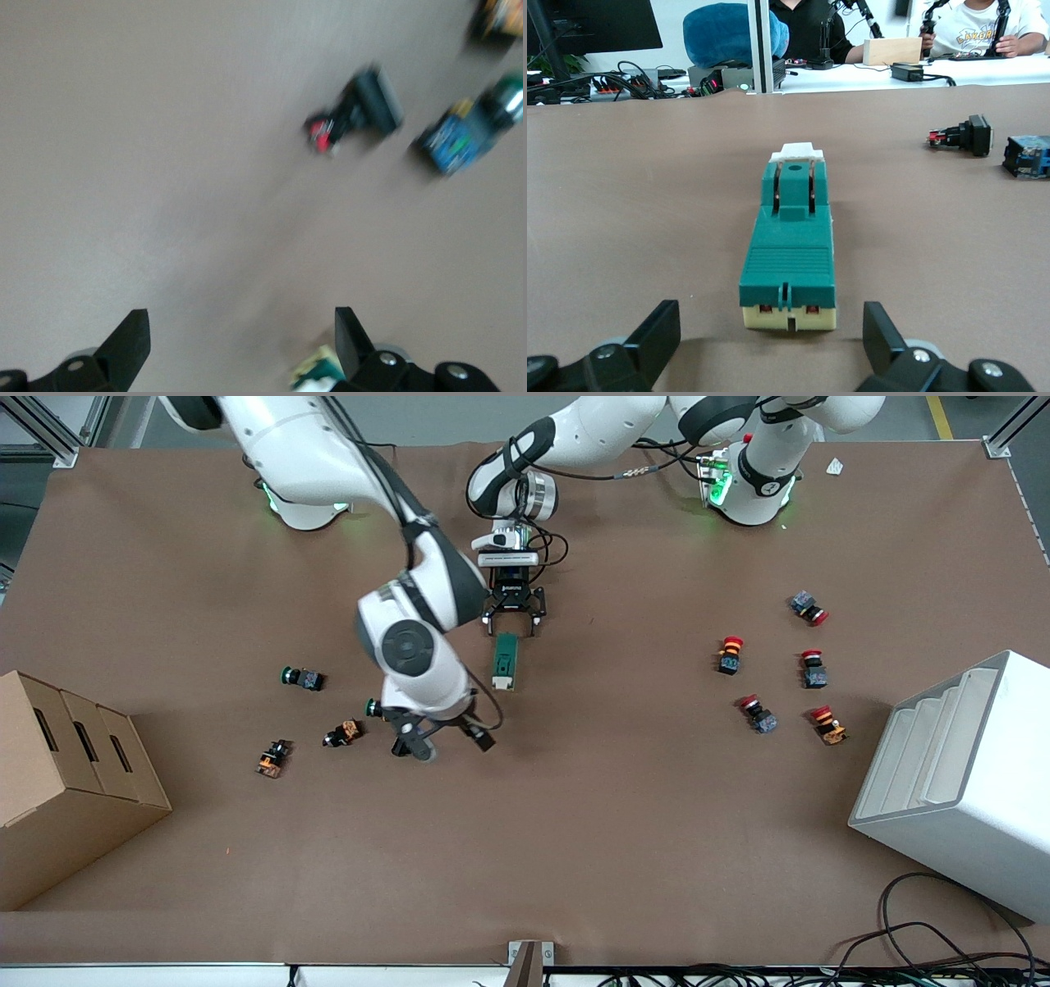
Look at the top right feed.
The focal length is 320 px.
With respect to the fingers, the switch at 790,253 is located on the right.
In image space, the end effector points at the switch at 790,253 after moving up.
